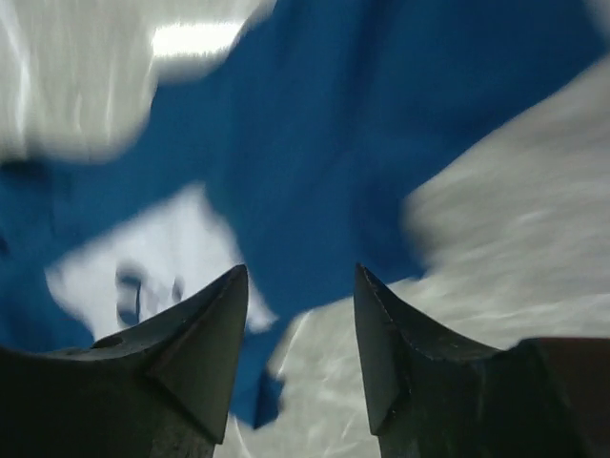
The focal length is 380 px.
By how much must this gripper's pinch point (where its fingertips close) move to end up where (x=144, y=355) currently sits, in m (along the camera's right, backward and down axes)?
(-0.024, 0.085, 0.004)

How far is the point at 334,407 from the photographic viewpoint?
0.332m

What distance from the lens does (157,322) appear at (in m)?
0.090

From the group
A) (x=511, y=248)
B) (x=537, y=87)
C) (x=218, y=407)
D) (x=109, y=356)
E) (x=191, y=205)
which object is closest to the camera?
(x=109, y=356)

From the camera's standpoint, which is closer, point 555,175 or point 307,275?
point 555,175

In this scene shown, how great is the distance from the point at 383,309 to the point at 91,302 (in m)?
0.306

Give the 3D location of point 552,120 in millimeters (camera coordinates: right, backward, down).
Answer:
(125, -193, -55)

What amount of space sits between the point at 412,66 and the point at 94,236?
0.263 meters

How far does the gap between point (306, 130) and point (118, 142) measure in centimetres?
14.3

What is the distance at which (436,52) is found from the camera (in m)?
0.191

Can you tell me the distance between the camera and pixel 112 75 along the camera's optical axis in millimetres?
245

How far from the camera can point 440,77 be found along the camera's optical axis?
0.640 feet

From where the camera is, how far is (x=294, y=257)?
254mm

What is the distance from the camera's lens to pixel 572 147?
7.71 inches

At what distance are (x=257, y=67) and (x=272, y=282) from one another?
13.8 cm

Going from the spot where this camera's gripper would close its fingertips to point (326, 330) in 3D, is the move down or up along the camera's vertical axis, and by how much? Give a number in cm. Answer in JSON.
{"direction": "down", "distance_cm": 6.3}

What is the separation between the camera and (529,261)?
0.750ft

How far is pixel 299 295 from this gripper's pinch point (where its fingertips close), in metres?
0.117

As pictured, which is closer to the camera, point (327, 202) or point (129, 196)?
point (327, 202)

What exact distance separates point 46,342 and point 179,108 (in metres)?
0.284

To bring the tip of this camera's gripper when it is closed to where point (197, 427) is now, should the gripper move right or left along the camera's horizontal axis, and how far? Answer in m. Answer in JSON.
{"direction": "left", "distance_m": 0.022}

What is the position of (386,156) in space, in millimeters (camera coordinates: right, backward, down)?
(43, -220, -41)

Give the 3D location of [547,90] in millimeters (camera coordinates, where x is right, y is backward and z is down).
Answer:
(119, -188, -69)

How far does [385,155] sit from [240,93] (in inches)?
3.65

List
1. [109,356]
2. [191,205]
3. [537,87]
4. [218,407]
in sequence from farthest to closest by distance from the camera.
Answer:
1. [191,205]
2. [537,87]
3. [218,407]
4. [109,356]

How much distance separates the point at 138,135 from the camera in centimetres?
25.6

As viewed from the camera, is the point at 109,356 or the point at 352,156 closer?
the point at 109,356
